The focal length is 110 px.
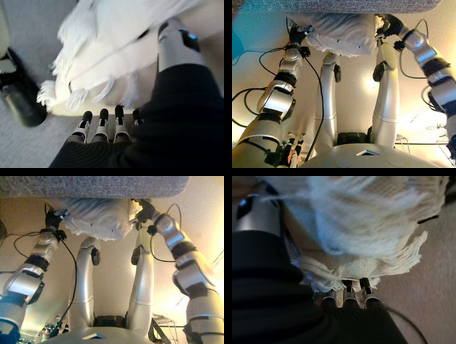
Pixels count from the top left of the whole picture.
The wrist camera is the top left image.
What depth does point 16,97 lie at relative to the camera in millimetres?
219

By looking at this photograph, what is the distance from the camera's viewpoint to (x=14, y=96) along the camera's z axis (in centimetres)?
21.8

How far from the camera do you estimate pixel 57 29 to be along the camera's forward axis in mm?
276

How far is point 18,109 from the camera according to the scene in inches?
8.78

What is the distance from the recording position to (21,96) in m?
0.22

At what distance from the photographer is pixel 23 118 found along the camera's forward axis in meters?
0.23

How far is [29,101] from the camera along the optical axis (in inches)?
9.02

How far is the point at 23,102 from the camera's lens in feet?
0.73
